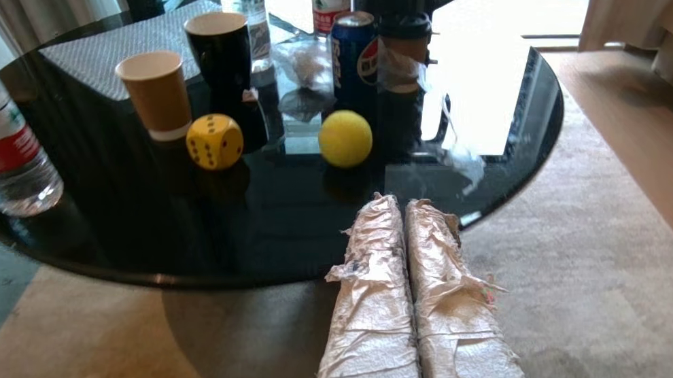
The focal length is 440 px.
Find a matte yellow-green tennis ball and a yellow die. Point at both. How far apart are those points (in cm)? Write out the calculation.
Matte yellow-green tennis ball: pixel (344, 139), depth: about 51.4 cm
Yellow die: pixel (214, 142), depth: about 52.2 cm
Offset across the image: about 15.6 cm
Depth offset = 52.2 - 51.4 = 0.8 cm
Total distance = sqrt(offset across the image^2 + depth offset^2) = sqrt(15.6^2 + 0.8^2) = 15.6 cm
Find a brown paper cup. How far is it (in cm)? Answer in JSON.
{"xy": [154, 94], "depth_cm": 55.1}
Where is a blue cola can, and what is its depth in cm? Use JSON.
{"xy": [354, 60], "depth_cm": 60.9}
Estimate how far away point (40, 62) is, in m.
0.78
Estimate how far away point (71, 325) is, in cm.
91.7
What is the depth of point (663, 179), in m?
1.24
